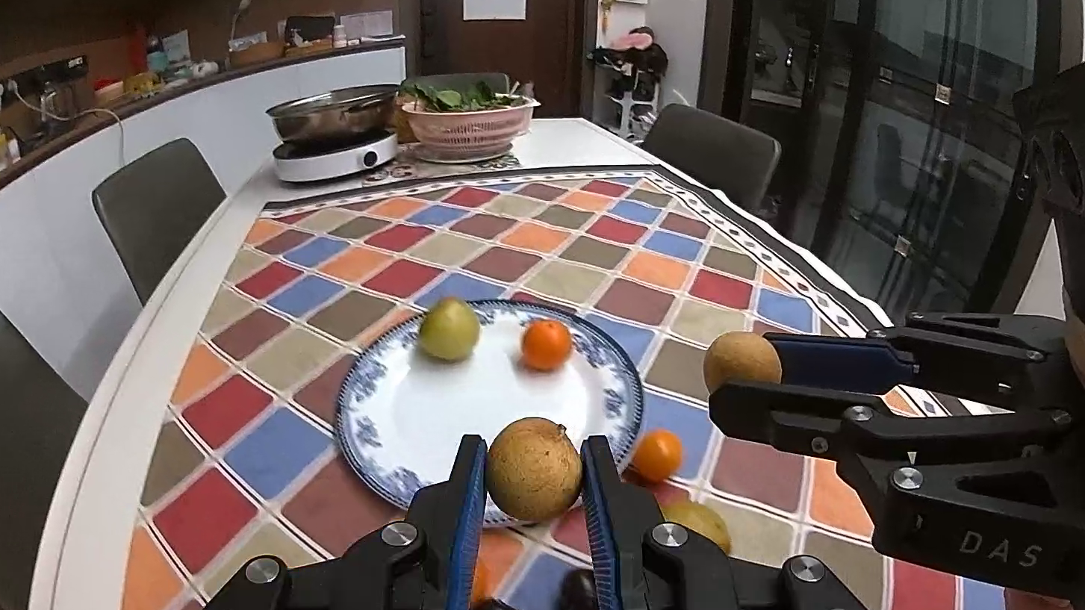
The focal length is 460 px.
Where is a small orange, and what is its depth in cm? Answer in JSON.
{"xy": [545, 345], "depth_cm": 34.4}
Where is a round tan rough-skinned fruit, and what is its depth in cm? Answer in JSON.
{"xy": [535, 469], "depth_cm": 10.6}
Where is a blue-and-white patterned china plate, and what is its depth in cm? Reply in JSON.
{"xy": [464, 414], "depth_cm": 32.0}
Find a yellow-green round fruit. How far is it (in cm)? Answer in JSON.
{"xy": [449, 330], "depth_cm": 34.0}
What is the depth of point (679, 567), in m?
0.069
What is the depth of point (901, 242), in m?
1.083
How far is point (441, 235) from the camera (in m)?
0.560
